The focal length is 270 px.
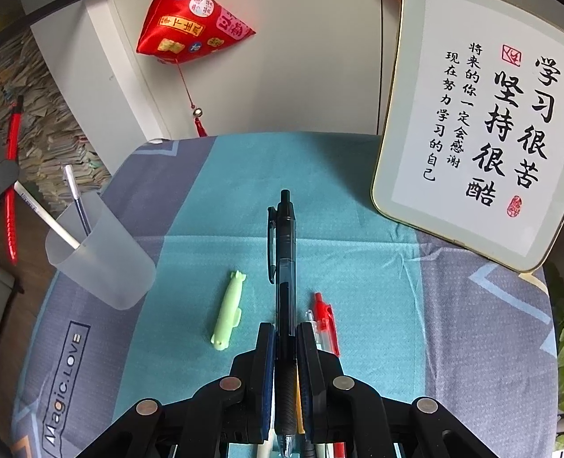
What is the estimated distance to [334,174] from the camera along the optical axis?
30.2 centimetres

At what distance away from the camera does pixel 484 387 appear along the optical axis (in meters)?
0.14

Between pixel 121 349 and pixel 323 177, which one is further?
pixel 323 177

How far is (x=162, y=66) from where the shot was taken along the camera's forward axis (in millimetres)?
501

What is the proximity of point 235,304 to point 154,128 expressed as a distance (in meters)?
0.61

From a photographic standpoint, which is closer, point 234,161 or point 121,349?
point 121,349

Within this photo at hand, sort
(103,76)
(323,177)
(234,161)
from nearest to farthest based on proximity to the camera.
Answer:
(323,177)
(234,161)
(103,76)

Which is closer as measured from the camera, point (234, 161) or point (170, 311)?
point (170, 311)

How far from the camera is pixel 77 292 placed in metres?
0.25

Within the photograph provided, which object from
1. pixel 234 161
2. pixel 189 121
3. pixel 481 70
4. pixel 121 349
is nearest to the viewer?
pixel 481 70

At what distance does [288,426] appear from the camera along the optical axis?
0.311 feet

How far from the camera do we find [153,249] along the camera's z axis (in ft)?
0.89

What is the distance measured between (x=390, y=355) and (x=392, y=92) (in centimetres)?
21.5

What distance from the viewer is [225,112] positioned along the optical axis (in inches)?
23.17

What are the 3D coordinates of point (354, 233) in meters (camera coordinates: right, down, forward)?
(0.067, 0.004, 0.247)

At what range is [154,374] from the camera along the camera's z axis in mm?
189

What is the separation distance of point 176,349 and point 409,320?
19.4 centimetres

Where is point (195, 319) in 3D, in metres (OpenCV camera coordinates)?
(-0.075, 0.077, 0.218)

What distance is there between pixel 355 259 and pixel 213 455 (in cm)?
20.3

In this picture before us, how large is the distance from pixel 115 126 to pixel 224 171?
19.20 inches

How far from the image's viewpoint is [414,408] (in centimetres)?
6.0

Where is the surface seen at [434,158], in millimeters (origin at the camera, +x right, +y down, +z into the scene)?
(131, -64, 206)

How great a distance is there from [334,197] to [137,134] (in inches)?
22.61
